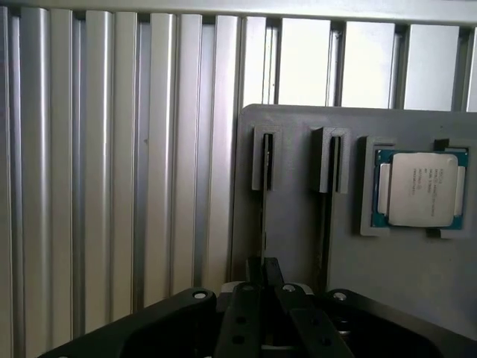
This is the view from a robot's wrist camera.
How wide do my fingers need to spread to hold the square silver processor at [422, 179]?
Looks like 3.7cm.

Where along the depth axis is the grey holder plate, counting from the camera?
The grey holder plate sits about 18.2cm away.

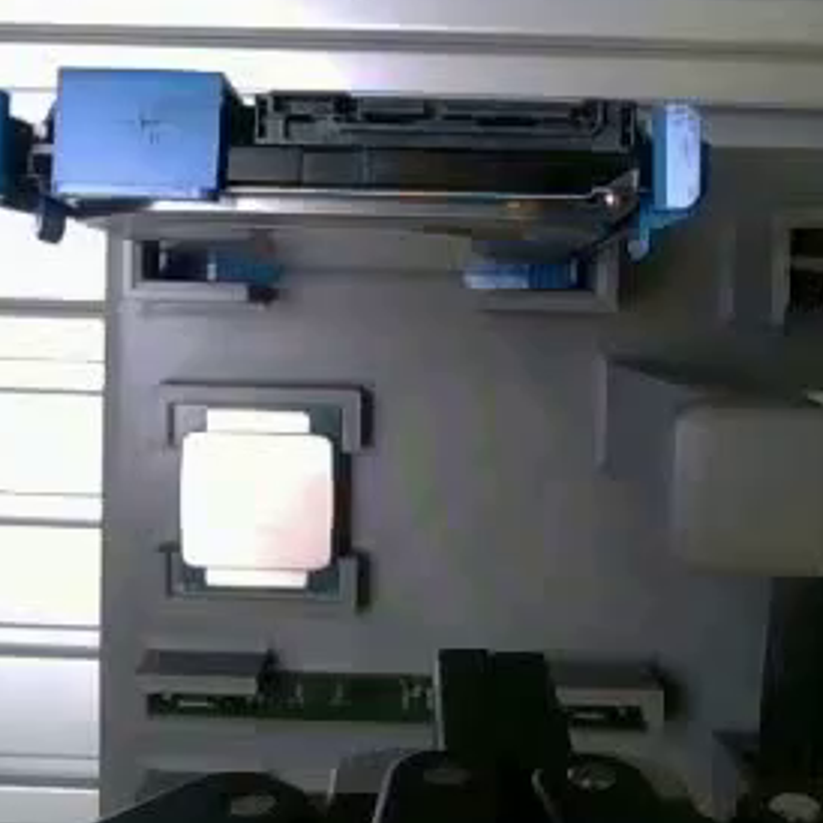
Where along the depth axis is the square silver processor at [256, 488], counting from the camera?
The square silver processor at [256, 488] sits about 32.5cm away.

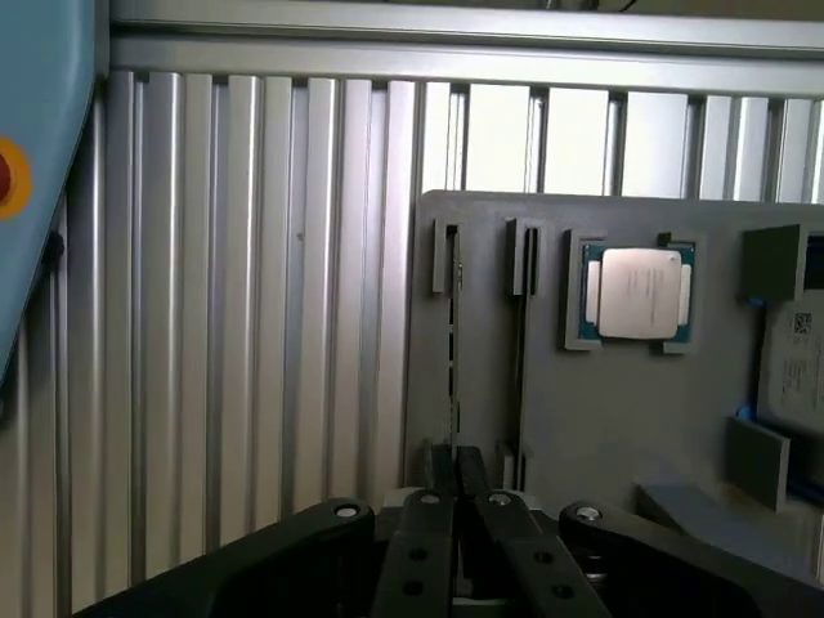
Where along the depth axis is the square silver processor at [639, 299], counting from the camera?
The square silver processor at [639, 299] sits about 23.6cm away.

